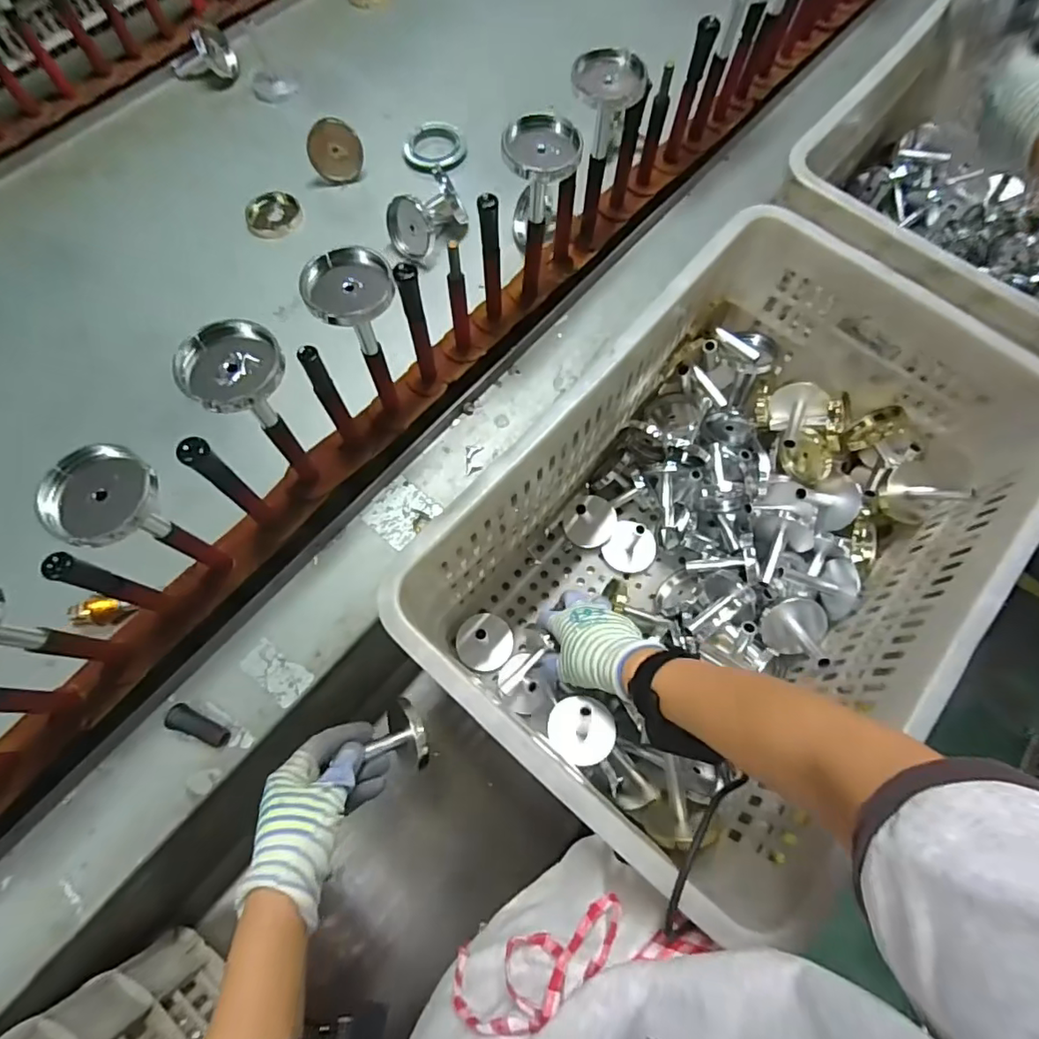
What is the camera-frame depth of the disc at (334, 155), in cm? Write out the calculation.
Edges: (334, 117), (334, 185)
Physical size across the view ≈ 8.4 cm
Apparent size = 185 − 117 = 68 px
Focal length ≈ 550 px
Distance from the camera = focal length × physical size / apparent size = 550 × 8.4 / 68 = 67.9 cm
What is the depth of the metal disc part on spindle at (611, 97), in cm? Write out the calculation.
Edges: (607, 48), (607, 160)
Physical size across the view ≈ 10.4 cm
Apparent size = 160 − 48 = 112 px
Distance from the camera = focal length × physical size / apparent size = 550 × 10.4 / 112 = 51.1 cm
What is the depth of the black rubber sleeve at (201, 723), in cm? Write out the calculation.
Edges: (166, 711), (228, 742)
Physical size across the view ≈ 5.9 cm
Apparent size = √((228 − 166)² + (742 − 711)²) = 69 px
Distance from the camera = focal length × physical size / apparent size = 550 × 5.9 / 69 = 47.0 cm
